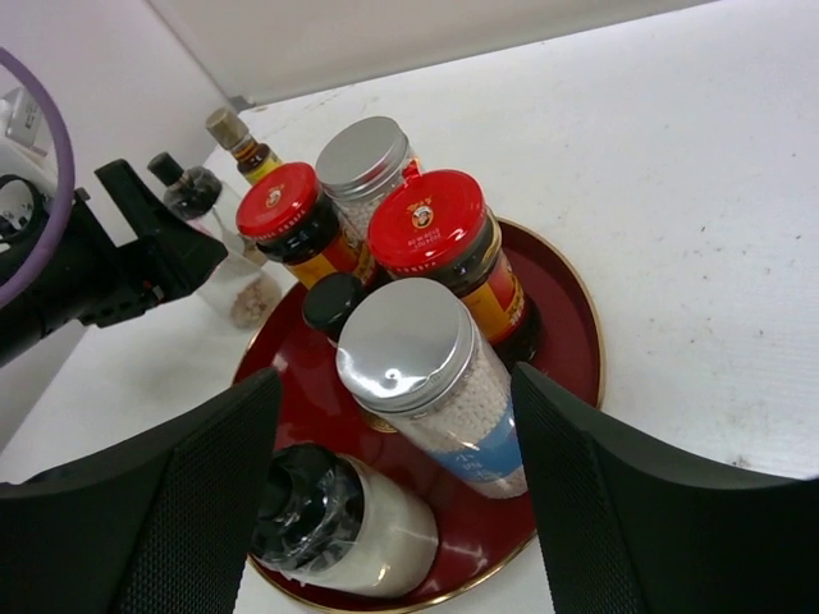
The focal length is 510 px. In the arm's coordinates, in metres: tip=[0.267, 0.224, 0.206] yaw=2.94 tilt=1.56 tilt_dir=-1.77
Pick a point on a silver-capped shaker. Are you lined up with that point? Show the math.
Silver-capped shaker: pixel (411, 348)
Spot straight below the gripper: (555, 533)
Error right in the picture ≈ -0.010 m
Error up in the picture ≈ 0.034 m
Picture right, in the arm's axes = (cos(yaw), sin(yaw)) = (cos(2.94), sin(2.94)) = (-0.980, 0.200)
Picture up, in the arm's axes = (-sin(yaw), cos(yaw)) = (-0.200, -0.980)
Move = error right * picture right + error up * picture up = -0.010 * (-0.980, 0.200) + 0.034 * (-0.200, -0.980) = (0.003, -0.035) m
New position = tip + move = (0.267, 0.224) + (0.003, -0.035) = (0.270, 0.189) m
Length of the move = sqrt(0.003^2 + (-0.035)^2) = 0.035 m
Lined up (within 0.02 m)? 0.035 >= 0.02, so no
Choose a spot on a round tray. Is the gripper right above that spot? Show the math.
Round tray: pixel (566, 335)
Spot straight below the gripper: (555, 533)
Error right in the picture ≈ 0.032 m
Error up in the picture ≈ 0.121 m
Picture right, in the arm's axes = (cos(yaw), sin(yaw)) = (cos(2.94), sin(2.94)) = (-0.980, 0.200)
Picture up, in the arm's axes = (-sin(yaw), cos(yaw)) = (-0.200, -0.980)
Move = error right * picture right + error up * picture up = 0.032 * (-0.980, 0.200) + 0.121 * (-0.200, -0.980) = (-0.056, -0.112) m
New position = tip + move = (0.267, 0.224) + (-0.056, -0.112) = (0.211, 0.112) m
Length of the move = sqrt((-0.056)^2 + (-0.112)^2) = 0.125 m
Lined up (within 0.02 m)? 0.125 >= 0.02, so no
